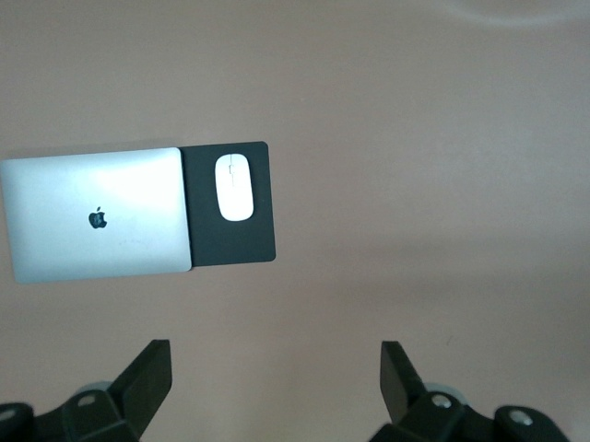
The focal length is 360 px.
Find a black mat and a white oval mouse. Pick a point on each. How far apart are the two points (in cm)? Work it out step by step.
Black mat: pixel (231, 243), depth ≈ 62.1 cm
White oval mouse: pixel (235, 187), depth ≈ 60.8 cm
Difference in the image plane ≈ 9.7 cm
Depth difference = 62.1 − 60.8 = 1.3 cm
Straight-line distance = √(difference in the image plane² + depth difference²) = √(9.7² + 1.3²) = 9.8 cm
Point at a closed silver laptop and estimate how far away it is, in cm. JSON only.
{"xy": [93, 216], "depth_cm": 59.9}
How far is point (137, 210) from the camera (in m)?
0.601
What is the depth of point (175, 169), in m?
0.597
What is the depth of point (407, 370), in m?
0.124
